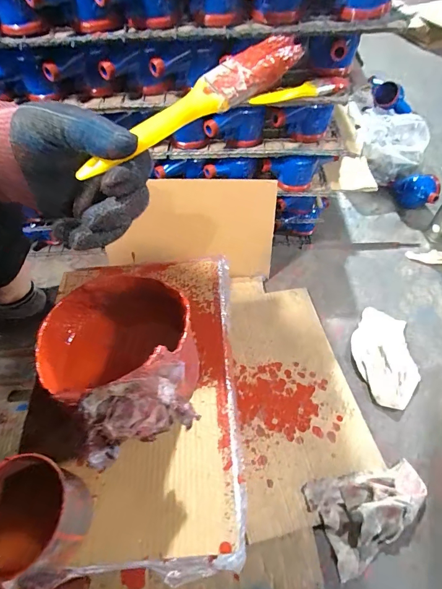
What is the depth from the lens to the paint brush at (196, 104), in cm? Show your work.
Edge pixels: (75, 172), (302, 57)
True size across the view ≈ 18.3 cm
Size in the image = √((302 − 75)² + (172 − 57)²) = 254 px
Focal length ≈ 350 px
Distance from the camera = focal length × true size / size in the image = 350 × 18.3 / 254 = 25.2 cm
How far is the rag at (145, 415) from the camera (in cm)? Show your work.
Edge pixels: (84, 458), (199, 415)
True size across the view ≈ 11.4 cm
Size in the image = √((199 − 84)² + (458 − 415)²) = 123 px
Distance from the camera = focal length × true size / size in the image = 350 × 11.4 / 123 = 32.4 cm
